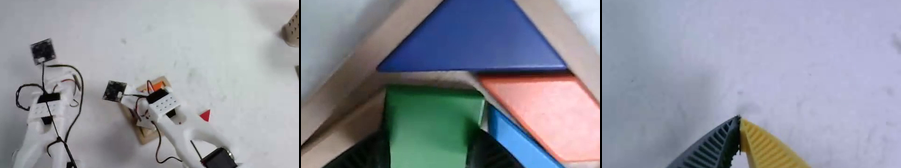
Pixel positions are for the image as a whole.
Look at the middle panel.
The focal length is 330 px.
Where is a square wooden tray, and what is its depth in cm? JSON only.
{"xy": [388, 43], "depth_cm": 12.2}
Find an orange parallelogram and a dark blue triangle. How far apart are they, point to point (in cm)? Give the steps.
Orange parallelogram: at (556, 117), depth: about 14.0 cm
Dark blue triangle: at (476, 36), depth: about 12.2 cm
Gap in the image plane: about 4.9 cm
Depth gap = 14.0 - 12.2 = 1.8 cm
Straight-line distance = sqrt(gap in the image plane^2 + depth gap^2) = sqrt(4.9^2 + 1.8^2) = 5.2 cm
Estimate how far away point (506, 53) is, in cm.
12.5
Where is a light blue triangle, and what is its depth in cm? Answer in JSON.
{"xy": [527, 152], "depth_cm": 14.9}
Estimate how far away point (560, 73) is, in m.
0.134
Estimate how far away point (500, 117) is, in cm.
14.2
